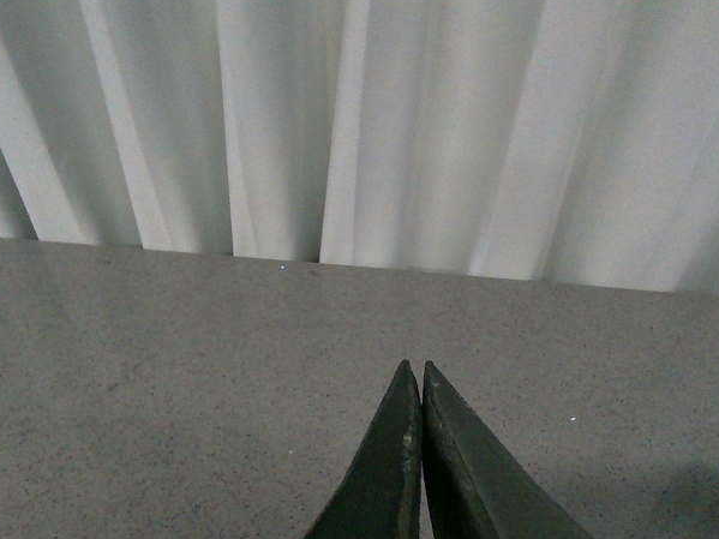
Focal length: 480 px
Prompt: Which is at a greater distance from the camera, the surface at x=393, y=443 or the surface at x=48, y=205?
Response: the surface at x=48, y=205

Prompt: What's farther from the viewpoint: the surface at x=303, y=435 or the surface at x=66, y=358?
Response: the surface at x=66, y=358

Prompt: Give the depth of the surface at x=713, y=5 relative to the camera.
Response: 44.5 cm

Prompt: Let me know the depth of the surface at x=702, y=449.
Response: 41.7 cm

